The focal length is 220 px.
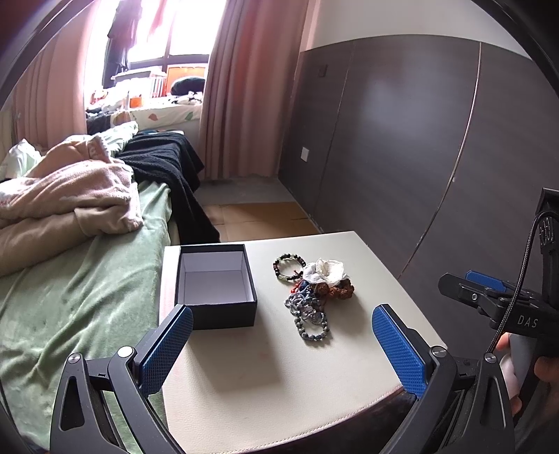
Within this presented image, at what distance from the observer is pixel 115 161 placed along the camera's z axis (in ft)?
1.568

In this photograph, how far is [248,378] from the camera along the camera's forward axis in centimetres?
21.9

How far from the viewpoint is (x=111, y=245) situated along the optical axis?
1.127 feet

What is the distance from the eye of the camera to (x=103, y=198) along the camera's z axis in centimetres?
34.8

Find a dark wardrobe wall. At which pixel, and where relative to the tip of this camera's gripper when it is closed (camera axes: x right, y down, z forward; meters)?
(419, 139), offset (0.494, -0.403, 0.458)

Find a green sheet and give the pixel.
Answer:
(81,296)

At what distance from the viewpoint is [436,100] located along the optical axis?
467mm

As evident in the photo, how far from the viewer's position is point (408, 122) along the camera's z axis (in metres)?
0.609

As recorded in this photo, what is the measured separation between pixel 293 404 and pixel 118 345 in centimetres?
24.0

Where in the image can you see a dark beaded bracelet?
(288, 267)

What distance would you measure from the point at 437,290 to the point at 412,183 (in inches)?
15.32

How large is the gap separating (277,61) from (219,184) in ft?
3.522

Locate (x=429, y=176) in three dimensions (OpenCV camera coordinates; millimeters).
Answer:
(506, -225, 582)

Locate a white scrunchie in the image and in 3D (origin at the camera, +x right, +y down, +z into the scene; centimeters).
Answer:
(325,271), at (7.3, 4.7, 35.0)

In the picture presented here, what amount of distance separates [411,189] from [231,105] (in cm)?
127.4

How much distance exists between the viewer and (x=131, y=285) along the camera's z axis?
290 mm

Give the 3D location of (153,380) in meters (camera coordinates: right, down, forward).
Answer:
(-0.049, 0.052, 0.059)

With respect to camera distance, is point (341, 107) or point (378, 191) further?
point (341, 107)

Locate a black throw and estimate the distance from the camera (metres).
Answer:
(168, 168), 0.641 metres

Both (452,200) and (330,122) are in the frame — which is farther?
(330,122)

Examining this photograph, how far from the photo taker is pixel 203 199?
1.397 m

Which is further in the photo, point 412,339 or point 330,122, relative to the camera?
point 330,122

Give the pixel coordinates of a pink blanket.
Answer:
(70, 196)
